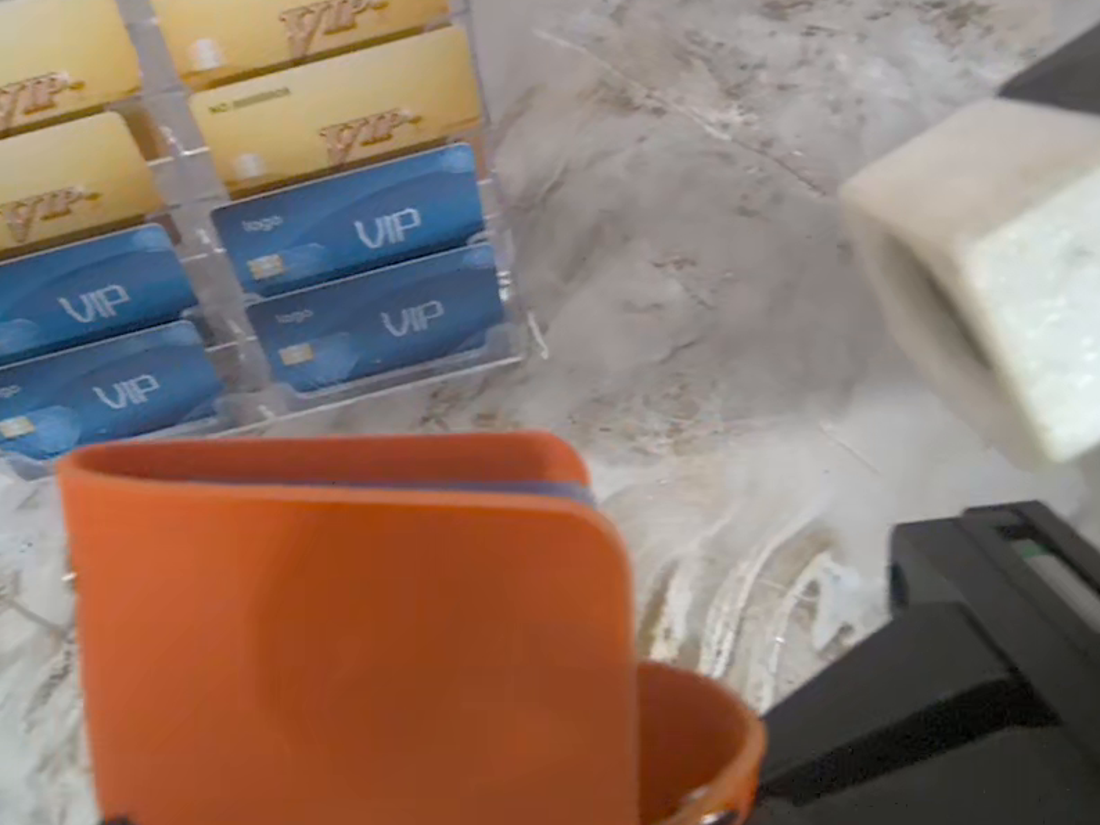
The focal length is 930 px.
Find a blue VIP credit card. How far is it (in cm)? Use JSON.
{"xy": [399, 211], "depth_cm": 30.6}
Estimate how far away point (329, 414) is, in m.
0.350
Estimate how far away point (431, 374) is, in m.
0.350
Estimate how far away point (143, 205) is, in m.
0.304
